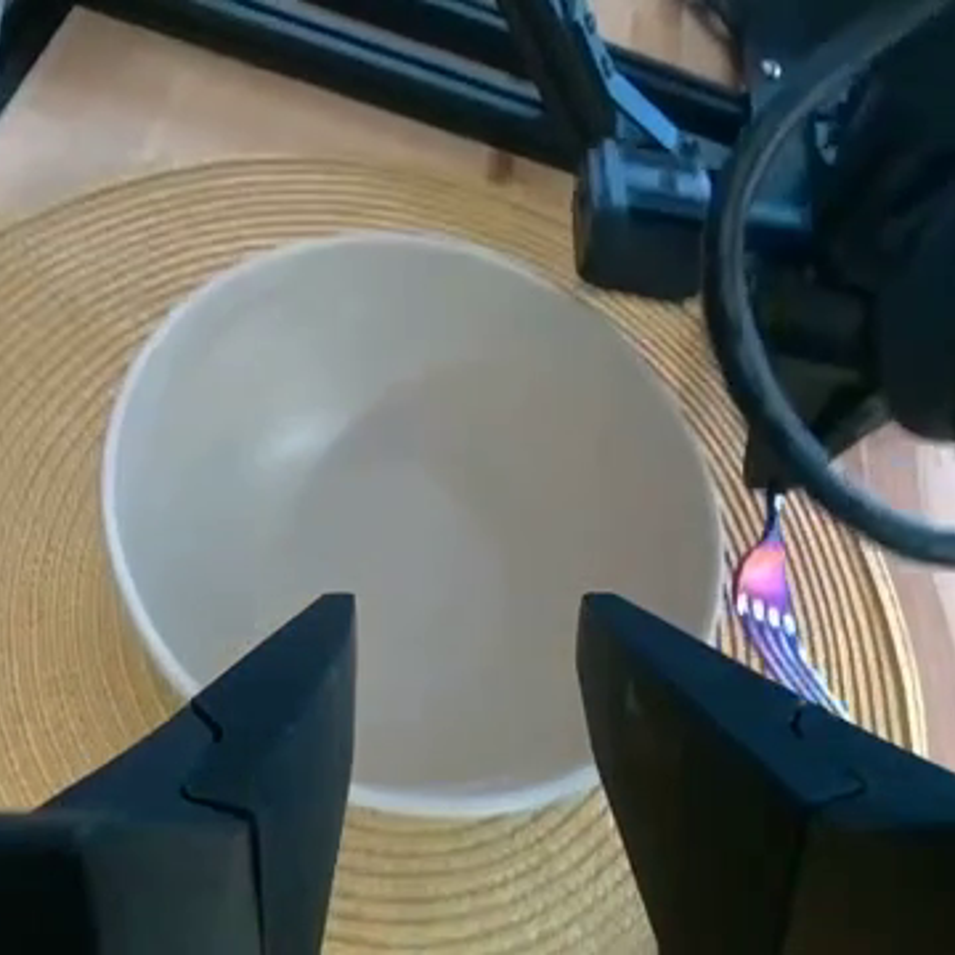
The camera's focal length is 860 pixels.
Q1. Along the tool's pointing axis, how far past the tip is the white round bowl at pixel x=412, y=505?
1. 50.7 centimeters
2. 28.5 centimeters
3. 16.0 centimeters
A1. 3.

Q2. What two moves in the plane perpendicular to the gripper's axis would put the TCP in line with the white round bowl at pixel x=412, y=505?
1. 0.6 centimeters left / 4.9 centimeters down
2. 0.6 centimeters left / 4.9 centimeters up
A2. 1.

